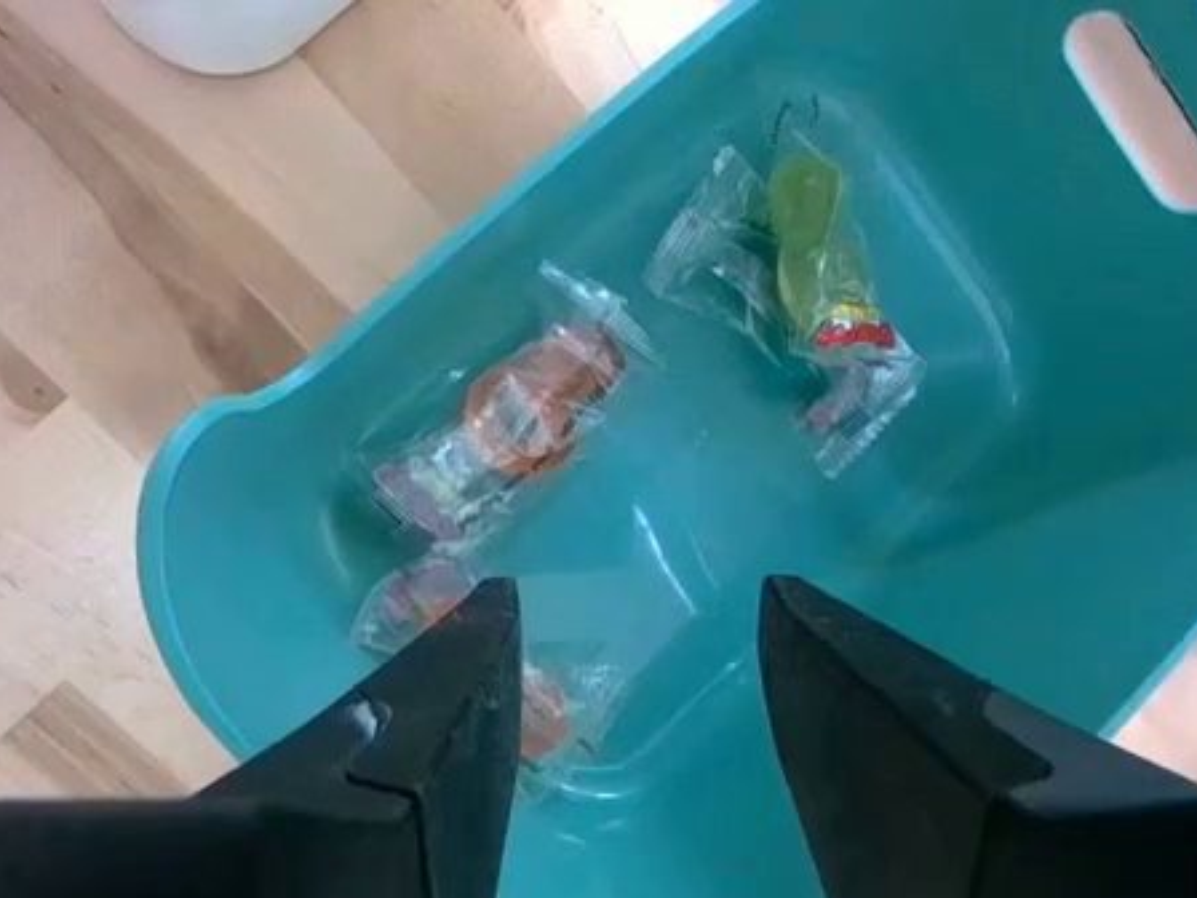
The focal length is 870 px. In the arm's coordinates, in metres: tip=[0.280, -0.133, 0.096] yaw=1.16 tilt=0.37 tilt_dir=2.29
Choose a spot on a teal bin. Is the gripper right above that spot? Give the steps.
Teal bin: pixel (1110, 455)
Spot straight below the gripper: (554, 542)
Gap right in the picture ≈ 0.128 m
Gap up in the picture ≈ 0.021 m
Picture right, in the arm's axes = (cos(yaw), sin(yaw)) = (cos(1.16), sin(1.16)) = (0.399, 0.917)
Picture up, in the arm's axes = (-sin(yaw), cos(yaw)) = (-0.917, 0.399)
Move = gap right × picture right + gap up × picture up = 0.128 × (0.399, 0.917) + 0.021 × (-0.917, 0.399) = (0.032, 0.126) m
Goal = tip + move = (0.280, -0.133) + (0.032, 0.126) = (0.312, -0.007) m
Distance to move = √(0.032² + 0.126²) = 0.130 m
Lined up (within 0.02 m)? 0.130 ≥ 0.02, so no
